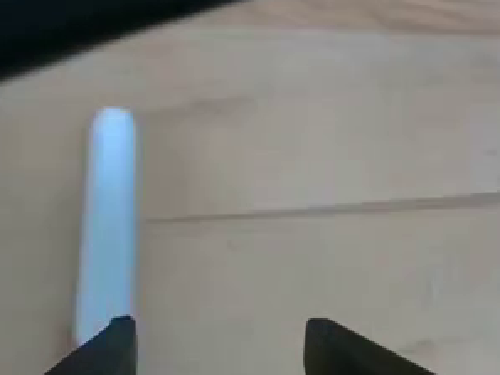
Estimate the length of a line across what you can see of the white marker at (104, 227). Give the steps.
True size ≈ 1.2 cm
Edges: (82, 226), (136, 229)
Size in the image = √((136 - 82)² + (229 - 226)²) = 54 px
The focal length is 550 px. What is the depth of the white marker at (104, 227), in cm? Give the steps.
Distance from the camera = focal length · true size / size in the image = 550 · 1.2 / 54 = 12.2 cm
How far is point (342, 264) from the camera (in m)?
0.148
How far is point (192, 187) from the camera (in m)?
0.130
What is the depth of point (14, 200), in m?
0.117
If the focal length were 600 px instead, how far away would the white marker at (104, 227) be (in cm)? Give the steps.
Distance from the camera = focal length · true size / size in the image = 600 · 1.2 / 54 = 13.3 cm
